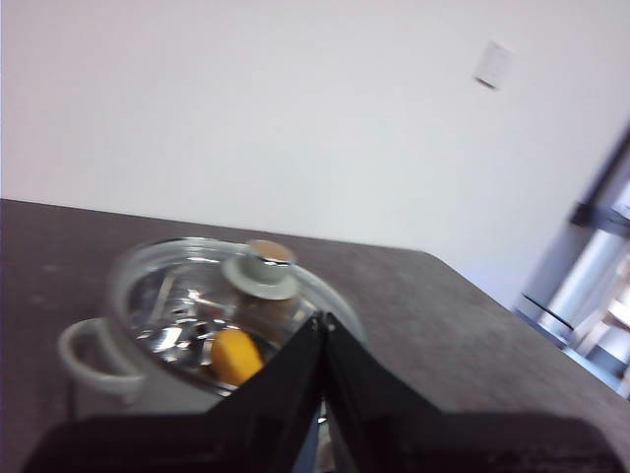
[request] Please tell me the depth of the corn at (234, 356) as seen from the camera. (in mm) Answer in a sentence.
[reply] It's about 423 millimetres away.
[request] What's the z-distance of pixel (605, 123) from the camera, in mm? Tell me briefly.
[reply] 1392 millimetres from the camera.
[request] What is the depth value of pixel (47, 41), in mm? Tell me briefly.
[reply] About 626 millimetres.
